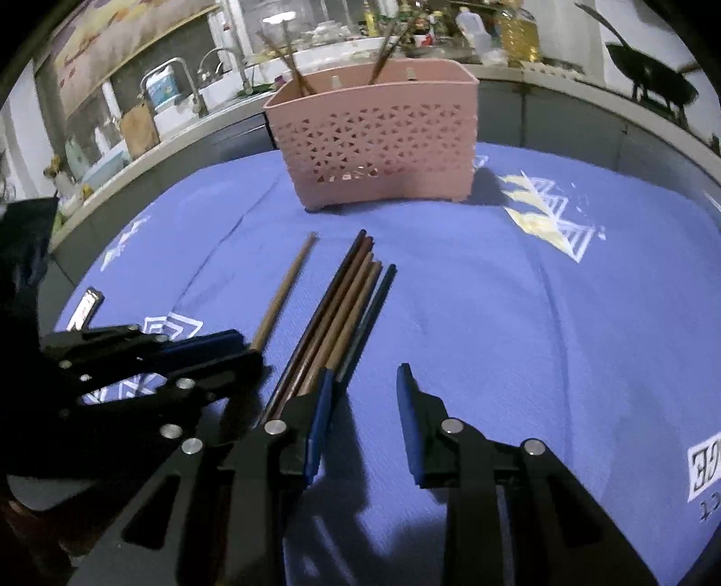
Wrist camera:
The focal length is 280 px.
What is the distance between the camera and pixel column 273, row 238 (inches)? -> 8.8 in.
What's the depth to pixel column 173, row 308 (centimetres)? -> 19.5 cm.
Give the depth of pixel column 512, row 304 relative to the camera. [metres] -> 0.143 m.
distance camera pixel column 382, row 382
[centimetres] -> 13.2 cm.
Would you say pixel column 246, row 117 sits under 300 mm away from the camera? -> No.
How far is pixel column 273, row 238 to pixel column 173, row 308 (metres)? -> 0.106 m.
